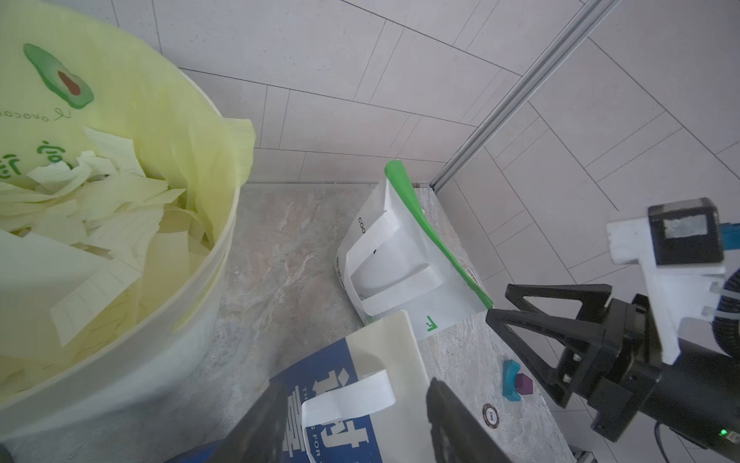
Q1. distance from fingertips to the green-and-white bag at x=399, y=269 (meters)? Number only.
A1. 0.259

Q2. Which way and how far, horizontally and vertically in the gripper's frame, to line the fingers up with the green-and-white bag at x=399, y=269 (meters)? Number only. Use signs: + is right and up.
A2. (0.054, -0.099)

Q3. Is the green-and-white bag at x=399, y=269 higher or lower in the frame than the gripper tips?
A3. higher

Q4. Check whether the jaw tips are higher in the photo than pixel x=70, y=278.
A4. no

